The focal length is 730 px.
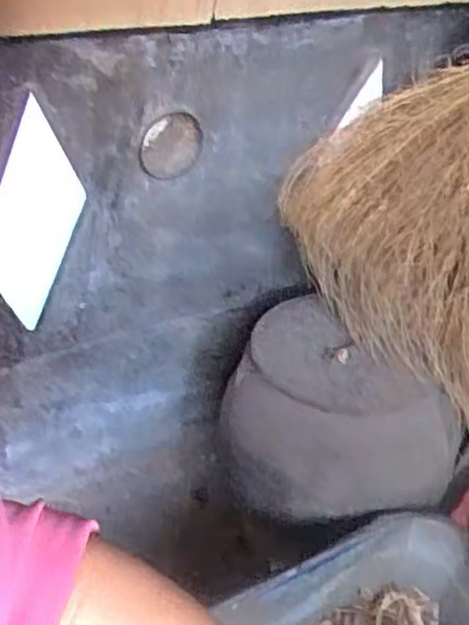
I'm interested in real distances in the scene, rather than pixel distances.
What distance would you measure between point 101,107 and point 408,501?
0.605 meters

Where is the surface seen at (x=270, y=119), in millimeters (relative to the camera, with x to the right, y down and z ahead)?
(47, -253, 963)

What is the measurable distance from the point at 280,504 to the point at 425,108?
556 mm

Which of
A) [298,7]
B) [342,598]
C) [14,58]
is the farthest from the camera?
[342,598]

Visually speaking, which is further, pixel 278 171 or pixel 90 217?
pixel 278 171

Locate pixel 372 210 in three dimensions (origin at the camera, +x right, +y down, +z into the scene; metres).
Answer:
(0.174, -0.129, 0.938)

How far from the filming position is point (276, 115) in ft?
3.169

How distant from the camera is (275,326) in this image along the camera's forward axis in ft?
3.383

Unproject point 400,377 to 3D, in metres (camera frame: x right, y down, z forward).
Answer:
(0.206, 0.081, 0.913)

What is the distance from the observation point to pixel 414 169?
945 mm

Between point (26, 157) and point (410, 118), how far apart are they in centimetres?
48.5

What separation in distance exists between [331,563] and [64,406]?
458 millimetres

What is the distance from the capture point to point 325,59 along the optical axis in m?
0.931

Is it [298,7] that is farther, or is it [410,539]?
[410,539]

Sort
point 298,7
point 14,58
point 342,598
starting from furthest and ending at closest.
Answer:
point 342,598 > point 298,7 > point 14,58

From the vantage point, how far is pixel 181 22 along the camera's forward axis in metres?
0.769

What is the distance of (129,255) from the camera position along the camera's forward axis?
95.1 cm

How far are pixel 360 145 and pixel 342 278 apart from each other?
0.577ft

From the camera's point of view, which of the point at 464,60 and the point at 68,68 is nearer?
the point at 68,68

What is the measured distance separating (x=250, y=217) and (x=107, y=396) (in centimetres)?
35.4

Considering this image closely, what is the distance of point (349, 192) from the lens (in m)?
0.952

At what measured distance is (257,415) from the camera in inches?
37.58

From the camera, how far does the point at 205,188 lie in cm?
95.5
